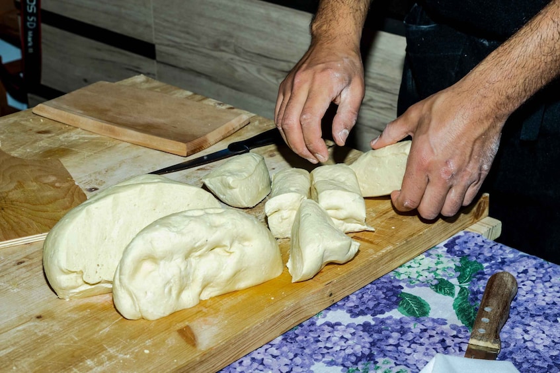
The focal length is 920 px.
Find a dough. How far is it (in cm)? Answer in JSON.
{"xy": [110, 230], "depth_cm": 101.5}
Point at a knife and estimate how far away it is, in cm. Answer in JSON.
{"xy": [226, 152], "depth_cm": 126.6}
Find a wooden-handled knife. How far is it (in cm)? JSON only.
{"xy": [492, 317], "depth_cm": 97.8}
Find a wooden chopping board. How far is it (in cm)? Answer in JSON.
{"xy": [143, 117], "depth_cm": 134.8}
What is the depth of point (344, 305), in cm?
104.1
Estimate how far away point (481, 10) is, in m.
1.229
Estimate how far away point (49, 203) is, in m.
1.145
